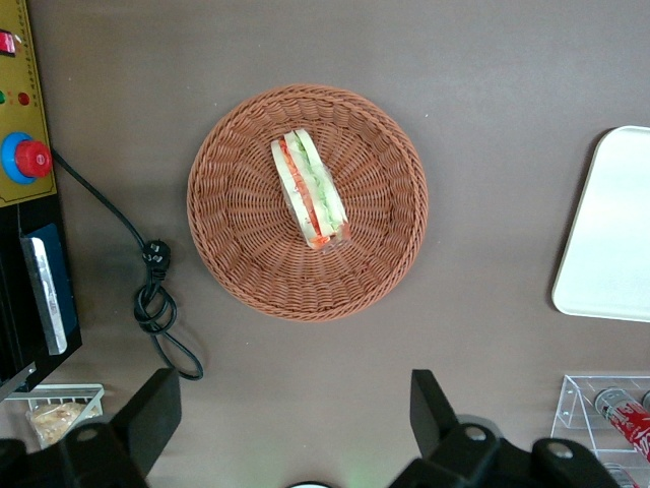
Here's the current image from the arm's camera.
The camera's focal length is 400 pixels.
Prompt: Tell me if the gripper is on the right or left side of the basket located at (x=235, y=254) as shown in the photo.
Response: right

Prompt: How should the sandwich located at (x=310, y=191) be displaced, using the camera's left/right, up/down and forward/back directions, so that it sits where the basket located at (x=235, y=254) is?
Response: 10.5 centimetres left, 7.0 centimetres down, 9.9 centimetres forward

